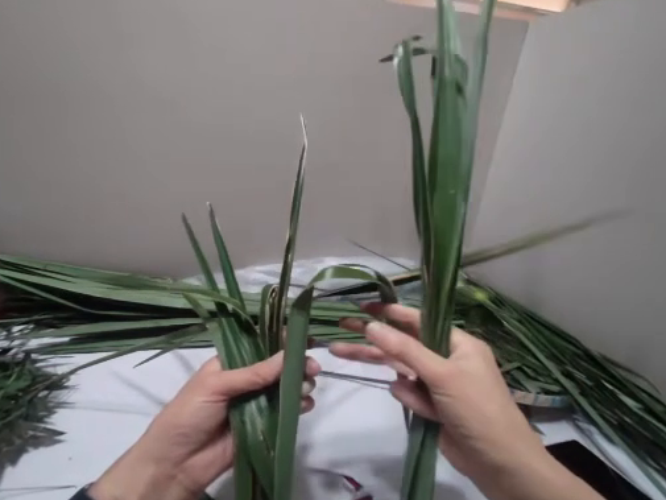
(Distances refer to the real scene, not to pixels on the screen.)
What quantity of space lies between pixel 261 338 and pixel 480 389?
6.20 inches

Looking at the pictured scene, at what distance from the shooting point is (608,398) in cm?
47.3

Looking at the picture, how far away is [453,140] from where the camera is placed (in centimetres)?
31.0

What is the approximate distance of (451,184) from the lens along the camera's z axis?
304 millimetres

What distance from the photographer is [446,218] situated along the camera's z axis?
0.298 metres

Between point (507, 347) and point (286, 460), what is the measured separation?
1.157ft

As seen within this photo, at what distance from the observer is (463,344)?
0.287 m

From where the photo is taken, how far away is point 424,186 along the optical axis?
0.304 m

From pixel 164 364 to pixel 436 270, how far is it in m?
0.405

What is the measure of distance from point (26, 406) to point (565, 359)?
1.909ft

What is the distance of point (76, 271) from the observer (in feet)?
1.974

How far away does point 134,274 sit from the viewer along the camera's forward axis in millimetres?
617

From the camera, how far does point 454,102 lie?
12.26 inches

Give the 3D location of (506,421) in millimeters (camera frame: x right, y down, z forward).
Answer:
(91, 118, 240)

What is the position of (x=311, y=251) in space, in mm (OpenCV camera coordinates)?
(-34, 0, 657)

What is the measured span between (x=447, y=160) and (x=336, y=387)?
1.229 ft

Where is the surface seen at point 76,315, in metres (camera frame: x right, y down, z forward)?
(-0.360, 0.119, 0.589)
